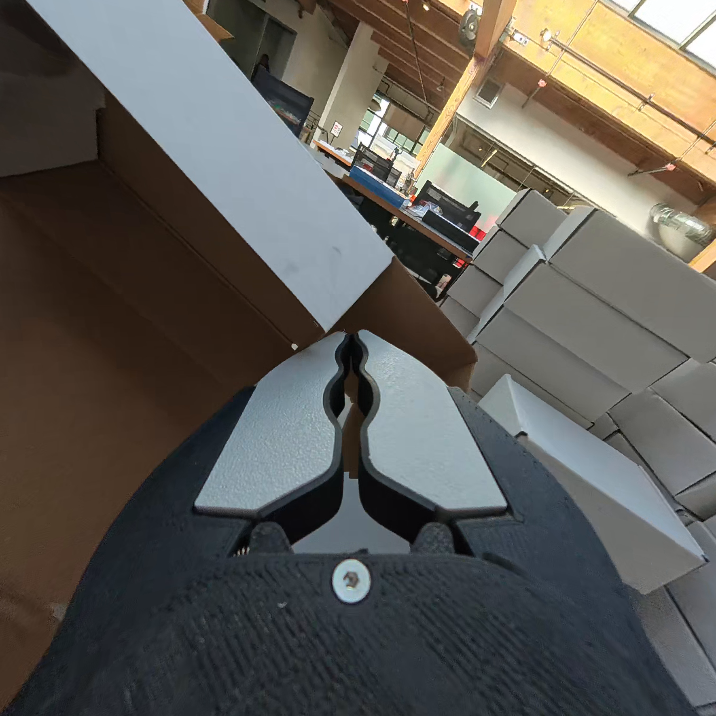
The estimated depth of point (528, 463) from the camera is 7.4 cm.
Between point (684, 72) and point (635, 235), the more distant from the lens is point (684, 72).
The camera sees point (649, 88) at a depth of 476.7 cm.
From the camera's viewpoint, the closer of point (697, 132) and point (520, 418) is point (520, 418).
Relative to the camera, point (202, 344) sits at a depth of 16.0 cm.
